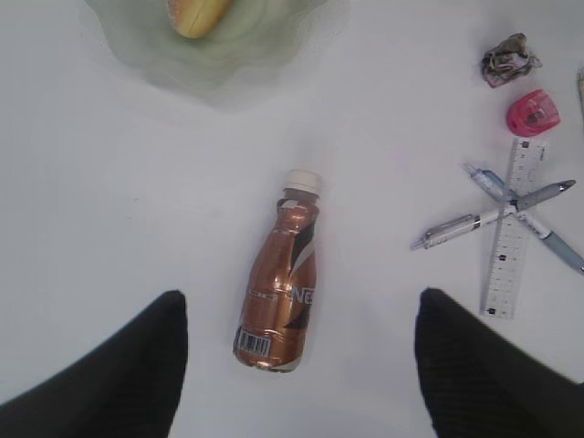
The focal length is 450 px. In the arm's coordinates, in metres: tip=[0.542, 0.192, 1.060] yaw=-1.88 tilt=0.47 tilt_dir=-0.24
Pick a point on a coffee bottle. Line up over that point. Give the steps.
Coffee bottle: at (278, 296)
Spot straight below the gripper: (305, 272)
Error right in the picture: about -0.021 m
Error up in the picture: about -0.018 m
Picture right, in the arm's axes = (cos(yaw), sin(yaw)) = (cos(-1.88), sin(-1.88)) = (-0.304, -0.953)
Picture up, in the arm's axes = (-sin(yaw), cos(yaw)) = (0.953, -0.304)
Move = error right * picture right + error up * picture up = -0.021 * (-0.304, -0.953) + (-0.018) * (0.953, -0.304) = (-0.011, 0.025) m
Goal = tip + move = (0.542, 0.192) + (-0.011, 0.025) = (0.531, 0.217) m
Distance to move = sqrt((-0.011)^2 + 0.025^2) = 0.027 m
Lined up before moving (within 0.02 m)? 0.027 >= 0.02, so no
